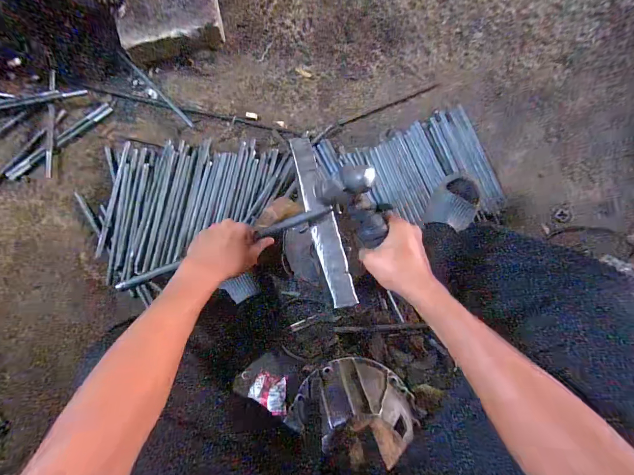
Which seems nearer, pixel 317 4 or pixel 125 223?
pixel 125 223

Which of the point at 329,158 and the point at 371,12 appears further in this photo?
the point at 371,12

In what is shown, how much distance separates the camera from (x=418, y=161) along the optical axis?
0.870 metres

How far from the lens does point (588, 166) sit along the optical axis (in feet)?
2.990

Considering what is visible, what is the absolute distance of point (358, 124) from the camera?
922 mm

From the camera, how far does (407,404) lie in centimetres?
75.8

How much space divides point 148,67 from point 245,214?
54.0 centimetres

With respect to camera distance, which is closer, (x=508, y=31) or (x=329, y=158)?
(x=329, y=158)

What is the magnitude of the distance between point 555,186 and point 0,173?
1.634m

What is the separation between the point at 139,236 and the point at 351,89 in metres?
0.752

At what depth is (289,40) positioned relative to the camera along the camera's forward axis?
0.975 meters

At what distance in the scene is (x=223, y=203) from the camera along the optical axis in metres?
0.840

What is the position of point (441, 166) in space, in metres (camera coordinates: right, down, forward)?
(0.357, -0.205, 0.882)

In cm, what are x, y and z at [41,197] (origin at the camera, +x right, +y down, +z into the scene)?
(-78.8, -11.6, 87.7)

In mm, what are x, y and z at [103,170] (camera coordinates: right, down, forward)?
(-615, -193, 886)

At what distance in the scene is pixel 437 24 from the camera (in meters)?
0.997

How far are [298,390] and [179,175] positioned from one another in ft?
2.187

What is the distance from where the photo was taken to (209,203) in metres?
0.833

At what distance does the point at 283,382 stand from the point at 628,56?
5.085ft

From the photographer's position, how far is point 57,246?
0.858 metres

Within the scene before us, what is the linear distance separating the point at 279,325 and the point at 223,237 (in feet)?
1.564
